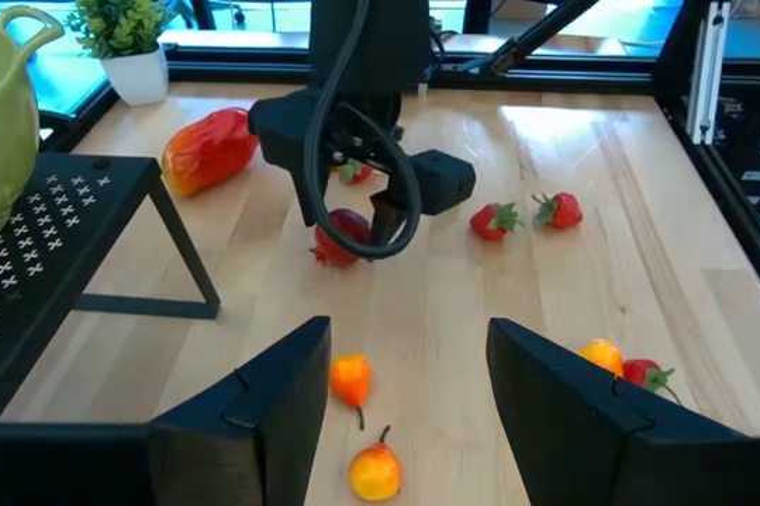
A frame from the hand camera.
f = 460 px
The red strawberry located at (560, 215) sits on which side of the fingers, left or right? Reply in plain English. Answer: To grasp the red strawberry located at (560, 215), the jaws have to slide right.
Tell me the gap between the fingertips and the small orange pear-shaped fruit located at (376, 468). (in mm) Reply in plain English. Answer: From the end effector fingertips to the small orange pear-shaped fruit located at (376, 468) it is 189 millimeters.
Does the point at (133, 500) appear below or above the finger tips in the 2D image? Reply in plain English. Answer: The point at (133, 500) appears below the finger tips in the 2D image.
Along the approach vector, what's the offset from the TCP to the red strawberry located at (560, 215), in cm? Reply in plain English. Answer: In the pointing direction, the distance still to close between the jaws and the red strawberry located at (560, 215) is 31.0 centimeters.
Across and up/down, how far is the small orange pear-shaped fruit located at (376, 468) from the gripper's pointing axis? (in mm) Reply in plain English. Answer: To line the gripper up with the small orange pear-shaped fruit located at (376, 468) in its own frame, it should move 4 millimeters left and 152 millimeters down.
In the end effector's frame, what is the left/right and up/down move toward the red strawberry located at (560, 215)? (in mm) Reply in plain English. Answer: To center the red strawberry located at (560, 215) on the tool axis, the gripper moves 168 millimeters right and 51 millimeters down.
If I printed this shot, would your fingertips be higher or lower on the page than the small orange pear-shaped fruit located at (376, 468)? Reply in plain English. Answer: In the shot, the fingertips appear higher than the small orange pear-shaped fruit located at (376, 468).
